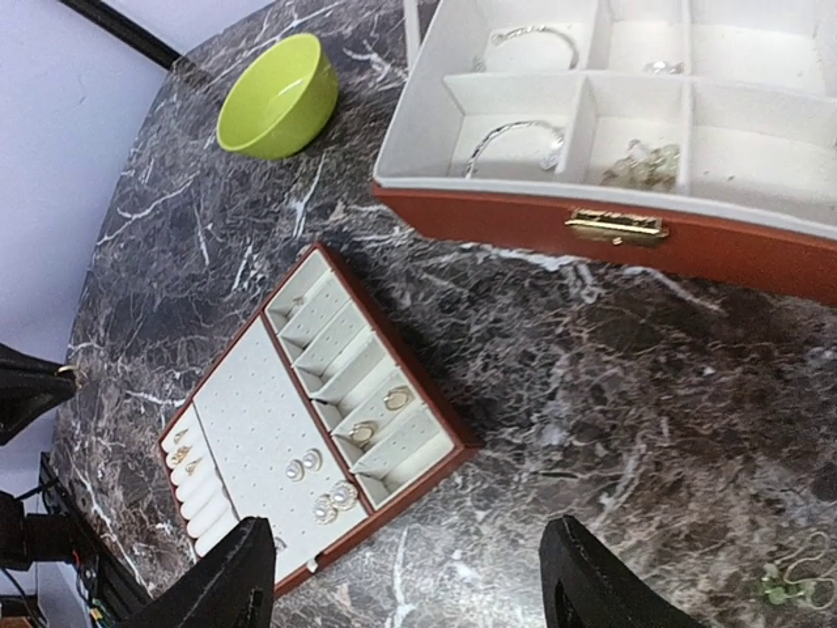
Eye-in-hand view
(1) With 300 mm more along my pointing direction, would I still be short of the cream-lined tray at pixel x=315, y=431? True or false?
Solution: False.
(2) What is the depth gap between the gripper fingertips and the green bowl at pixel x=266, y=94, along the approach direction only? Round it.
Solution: Around 34 cm to go.
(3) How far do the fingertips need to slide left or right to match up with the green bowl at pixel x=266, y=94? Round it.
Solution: 13 cm to the left, roughly.
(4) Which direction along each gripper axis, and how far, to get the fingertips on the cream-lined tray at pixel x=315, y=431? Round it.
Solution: Move the gripper 5 cm to the left, 7 cm down and 12 cm forward.
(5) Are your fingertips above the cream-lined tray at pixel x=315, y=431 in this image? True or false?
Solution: False.
